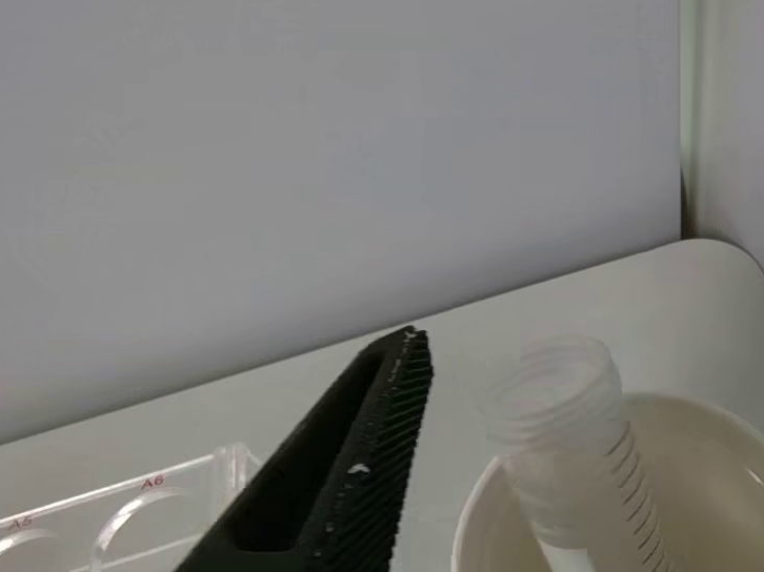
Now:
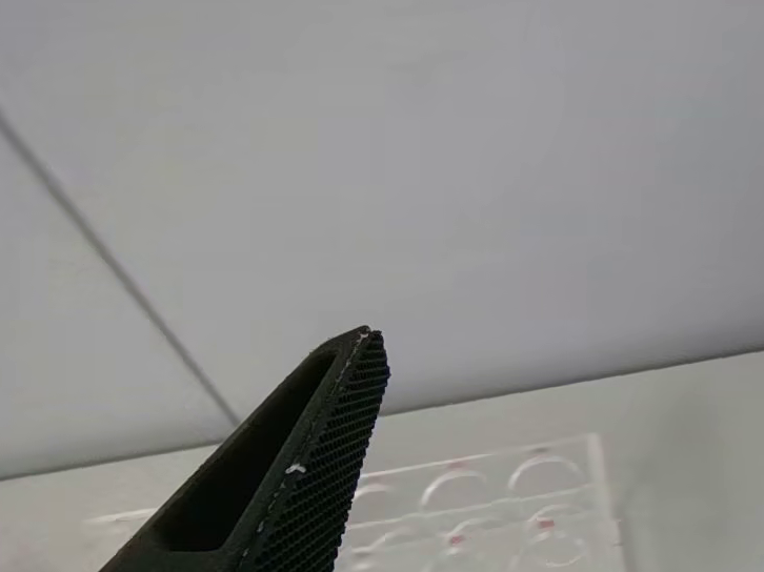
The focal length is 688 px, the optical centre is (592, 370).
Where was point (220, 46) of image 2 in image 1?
out of view
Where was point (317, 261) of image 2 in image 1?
out of view
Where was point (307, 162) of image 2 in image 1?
out of view
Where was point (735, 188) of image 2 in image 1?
[460, 58]
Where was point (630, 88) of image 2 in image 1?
out of view
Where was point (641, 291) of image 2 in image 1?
[375, 220]
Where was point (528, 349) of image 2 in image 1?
[244, 316]
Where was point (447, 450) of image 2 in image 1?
[136, 469]
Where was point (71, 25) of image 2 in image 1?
out of view
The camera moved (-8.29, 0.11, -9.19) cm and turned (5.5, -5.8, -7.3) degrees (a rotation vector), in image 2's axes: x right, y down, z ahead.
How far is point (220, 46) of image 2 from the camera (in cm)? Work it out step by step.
In image 1: out of view, so can't triangulate
Estimated depth ≈ 26.7 cm
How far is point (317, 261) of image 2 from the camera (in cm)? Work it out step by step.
In image 1: out of view, so can't triangulate
Estimated depth ≈ 34.5 cm
